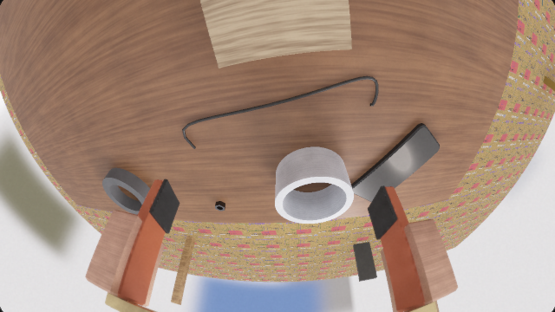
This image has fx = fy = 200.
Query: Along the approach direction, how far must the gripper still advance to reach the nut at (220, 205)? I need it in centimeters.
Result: 11.4 cm.
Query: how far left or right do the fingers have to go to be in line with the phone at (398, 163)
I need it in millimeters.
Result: 165 mm right.
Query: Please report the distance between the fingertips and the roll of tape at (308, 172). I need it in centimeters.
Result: 11.0 cm.
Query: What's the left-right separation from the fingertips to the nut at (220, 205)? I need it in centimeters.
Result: 9.0 cm left.
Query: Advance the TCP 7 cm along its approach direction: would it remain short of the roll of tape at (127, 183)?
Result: Yes.
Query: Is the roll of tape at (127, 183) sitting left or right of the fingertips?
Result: Left.
